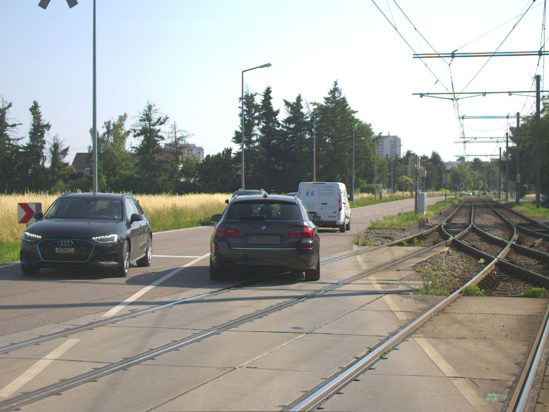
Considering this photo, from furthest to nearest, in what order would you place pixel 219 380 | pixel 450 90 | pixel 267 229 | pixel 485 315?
pixel 450 90
pixel 267 229
pixel 485 315
pixel 219 380

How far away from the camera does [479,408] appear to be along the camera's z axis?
27.4 feet

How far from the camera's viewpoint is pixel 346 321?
13.7m

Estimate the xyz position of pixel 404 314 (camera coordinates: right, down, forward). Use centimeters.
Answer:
(161, 133, 1458)

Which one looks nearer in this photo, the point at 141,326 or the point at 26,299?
the point at 141,326

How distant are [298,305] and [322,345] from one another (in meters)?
4.03

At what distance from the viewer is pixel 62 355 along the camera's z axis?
10867mm

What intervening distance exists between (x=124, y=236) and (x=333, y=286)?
4.02 m

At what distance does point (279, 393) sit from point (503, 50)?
4269cm

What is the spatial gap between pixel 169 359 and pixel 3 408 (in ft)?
8.48

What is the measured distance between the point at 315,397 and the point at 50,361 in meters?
2.87

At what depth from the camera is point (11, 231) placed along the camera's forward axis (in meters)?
30.3

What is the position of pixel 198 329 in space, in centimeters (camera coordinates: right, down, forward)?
(-84, 135, 1288)

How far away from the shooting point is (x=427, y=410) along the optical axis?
322 inches

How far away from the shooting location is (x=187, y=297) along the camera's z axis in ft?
54.4

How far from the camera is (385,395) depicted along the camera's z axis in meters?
8.80

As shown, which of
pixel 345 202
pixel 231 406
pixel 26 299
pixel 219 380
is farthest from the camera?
pixel 345 202

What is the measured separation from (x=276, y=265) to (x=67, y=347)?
764 cm

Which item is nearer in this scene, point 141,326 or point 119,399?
point 119,399

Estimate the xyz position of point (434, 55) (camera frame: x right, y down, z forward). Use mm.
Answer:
(6836, -6356, 50225)

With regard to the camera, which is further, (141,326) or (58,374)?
(141,326)

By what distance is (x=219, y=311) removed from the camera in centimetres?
1473

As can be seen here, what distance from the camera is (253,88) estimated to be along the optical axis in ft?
218
